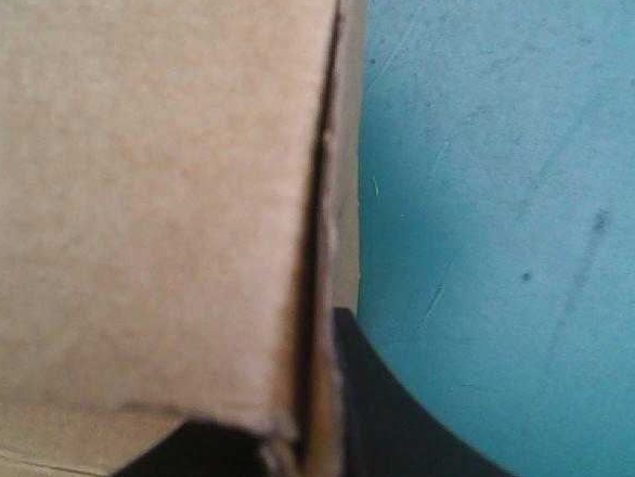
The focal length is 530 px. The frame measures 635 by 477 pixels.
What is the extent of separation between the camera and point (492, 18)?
219 millimetres

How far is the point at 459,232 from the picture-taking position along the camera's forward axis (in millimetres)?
235

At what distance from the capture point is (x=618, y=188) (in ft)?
0.73

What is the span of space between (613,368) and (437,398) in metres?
0.07

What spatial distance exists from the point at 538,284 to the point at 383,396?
0.17 m

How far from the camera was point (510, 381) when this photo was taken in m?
0.24

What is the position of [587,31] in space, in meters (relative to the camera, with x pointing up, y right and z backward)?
(0.083, 0.109, -0.216)

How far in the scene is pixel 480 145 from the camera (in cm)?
22.8

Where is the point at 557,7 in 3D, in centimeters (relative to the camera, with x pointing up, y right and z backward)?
(9.4, 9.7, -21.6)

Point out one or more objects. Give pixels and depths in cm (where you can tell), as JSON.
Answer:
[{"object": "faintly scratched teal-green cover", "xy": [501, 187], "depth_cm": 22.9}, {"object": "board", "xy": [121, 187]}]

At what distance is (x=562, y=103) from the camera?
22.1cm

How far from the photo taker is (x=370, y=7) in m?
0.23

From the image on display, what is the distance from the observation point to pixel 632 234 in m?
0.22

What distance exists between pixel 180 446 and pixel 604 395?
0.22m

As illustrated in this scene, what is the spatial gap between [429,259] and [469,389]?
0.06 m
